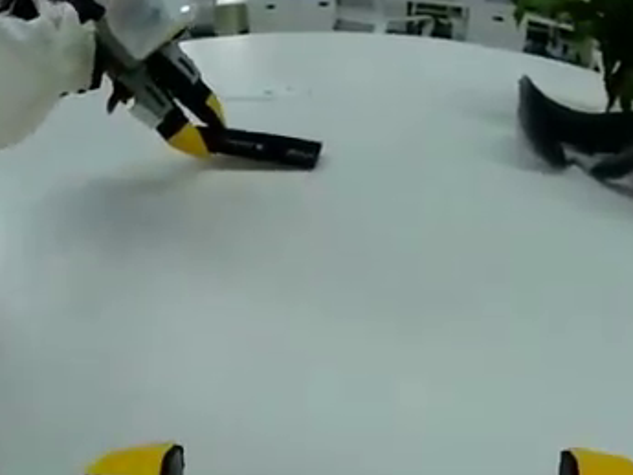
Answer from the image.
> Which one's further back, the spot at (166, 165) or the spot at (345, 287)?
spot at (166, 165)
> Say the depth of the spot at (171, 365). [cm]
21.5
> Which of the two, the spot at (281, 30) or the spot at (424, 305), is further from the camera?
spot at (281, 30)
